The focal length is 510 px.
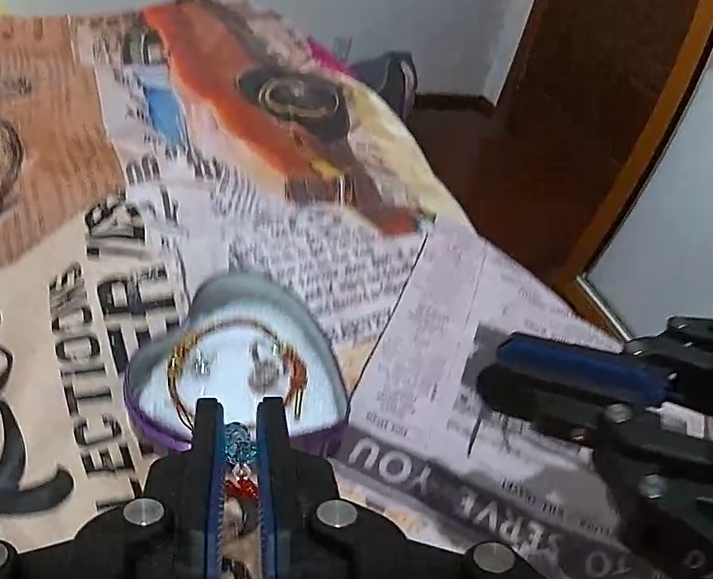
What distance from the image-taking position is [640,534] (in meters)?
0.101

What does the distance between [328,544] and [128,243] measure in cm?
27.8

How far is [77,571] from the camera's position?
0.187 ft

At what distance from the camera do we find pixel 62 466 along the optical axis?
0.186 metres

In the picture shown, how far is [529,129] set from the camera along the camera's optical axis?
204.7 centimetres

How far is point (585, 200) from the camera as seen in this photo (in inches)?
74.96

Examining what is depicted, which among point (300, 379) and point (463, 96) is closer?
point (300, 379)

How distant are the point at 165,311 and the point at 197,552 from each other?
0.209 m

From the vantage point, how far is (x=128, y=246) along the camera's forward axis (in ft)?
0.973

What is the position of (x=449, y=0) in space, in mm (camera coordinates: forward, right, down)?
(1723, 414, -1101)

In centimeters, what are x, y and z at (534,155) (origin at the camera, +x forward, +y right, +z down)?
(206.6, 79.8, -56.8)

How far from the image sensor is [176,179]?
0.402 meters

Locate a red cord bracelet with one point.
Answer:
(239,471)

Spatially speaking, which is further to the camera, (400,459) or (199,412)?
(400,459)

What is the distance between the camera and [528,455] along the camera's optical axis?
10.23 inches

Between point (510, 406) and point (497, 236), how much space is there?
1.528 meters

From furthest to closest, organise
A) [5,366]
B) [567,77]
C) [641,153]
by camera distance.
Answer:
[567,77] > [641,153] > [5,366]

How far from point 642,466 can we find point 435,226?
30.1cm
